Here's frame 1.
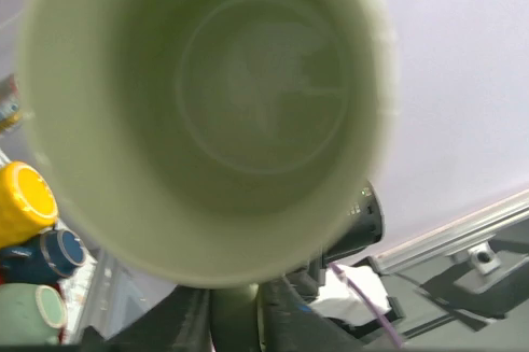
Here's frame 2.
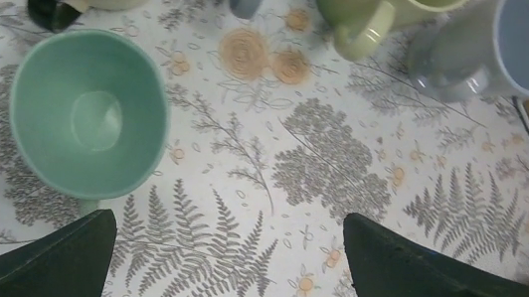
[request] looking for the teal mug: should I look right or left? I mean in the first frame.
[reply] Left.
